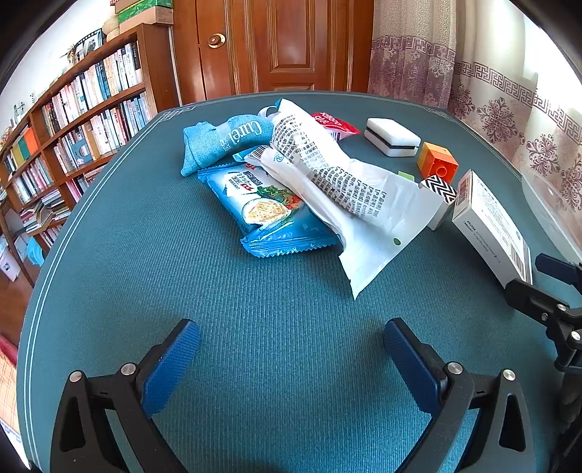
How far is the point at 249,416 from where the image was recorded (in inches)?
3.38

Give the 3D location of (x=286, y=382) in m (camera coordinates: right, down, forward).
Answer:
(-0.003, 0.061, 0.097)

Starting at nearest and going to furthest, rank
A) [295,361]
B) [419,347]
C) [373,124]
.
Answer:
1. [419,347]
2. [295,361]
3. [373,124]

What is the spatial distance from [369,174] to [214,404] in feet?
0.464

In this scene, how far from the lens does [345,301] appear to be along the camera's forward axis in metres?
0.123

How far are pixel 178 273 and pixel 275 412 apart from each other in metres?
0.103

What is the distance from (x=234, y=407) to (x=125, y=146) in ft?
1.429

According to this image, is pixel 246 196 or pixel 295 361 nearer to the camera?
pixel 295 361

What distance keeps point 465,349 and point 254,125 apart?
250mm

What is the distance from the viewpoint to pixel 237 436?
0.259 ft

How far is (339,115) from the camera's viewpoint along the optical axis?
30.7cm

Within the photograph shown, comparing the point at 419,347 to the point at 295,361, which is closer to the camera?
the point at 419,347

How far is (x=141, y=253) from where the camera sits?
0.477ft

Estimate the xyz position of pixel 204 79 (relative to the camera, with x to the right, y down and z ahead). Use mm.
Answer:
(-378, -757, 687)

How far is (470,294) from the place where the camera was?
4.73 inches

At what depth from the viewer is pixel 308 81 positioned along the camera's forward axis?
2.464ft

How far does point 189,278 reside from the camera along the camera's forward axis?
0.132 metres

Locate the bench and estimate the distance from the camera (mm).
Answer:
(146, 255), 144 mm
